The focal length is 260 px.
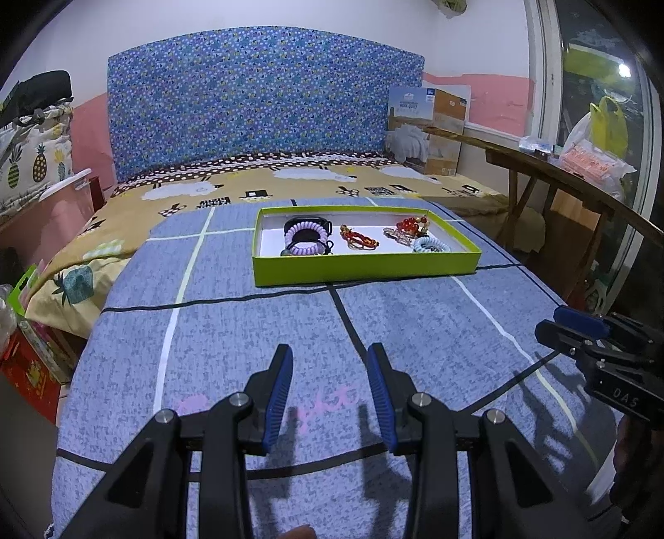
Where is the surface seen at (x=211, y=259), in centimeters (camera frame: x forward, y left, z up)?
(29.2, 14.5, 3.2)

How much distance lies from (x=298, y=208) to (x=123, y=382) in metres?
0.314

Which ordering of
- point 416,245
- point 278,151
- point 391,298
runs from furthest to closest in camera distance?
1. point 278,151
2. point 416,245
3. point 391,298

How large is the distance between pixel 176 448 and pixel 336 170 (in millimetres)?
1212

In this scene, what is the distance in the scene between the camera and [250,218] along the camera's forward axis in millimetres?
399

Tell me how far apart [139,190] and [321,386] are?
114.7 cm

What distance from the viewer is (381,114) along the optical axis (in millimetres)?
1337

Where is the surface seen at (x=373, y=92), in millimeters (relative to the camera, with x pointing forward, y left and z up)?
(1231, -276, 1191)

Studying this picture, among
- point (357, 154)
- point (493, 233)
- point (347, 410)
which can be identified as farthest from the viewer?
point (357, 154)

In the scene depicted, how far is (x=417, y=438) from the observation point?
2.42 inches

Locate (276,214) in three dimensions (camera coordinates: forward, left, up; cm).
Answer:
(35.9, 7.7, 10.2)

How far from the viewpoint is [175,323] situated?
0.199 m

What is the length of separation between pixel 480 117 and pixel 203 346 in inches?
67.87

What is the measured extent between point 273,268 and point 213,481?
0.688 ft

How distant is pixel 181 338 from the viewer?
186 millimetres

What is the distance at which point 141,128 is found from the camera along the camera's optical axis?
35.15 inches

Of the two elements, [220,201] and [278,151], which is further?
[278,151]

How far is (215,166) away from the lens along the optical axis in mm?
1103

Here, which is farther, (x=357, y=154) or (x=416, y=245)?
(x=357, y=154)

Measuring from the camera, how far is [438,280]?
279 mm

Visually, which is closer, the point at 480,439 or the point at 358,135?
the point at 480,439

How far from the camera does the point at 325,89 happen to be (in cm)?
115.1

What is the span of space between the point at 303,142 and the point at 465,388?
1.487 m
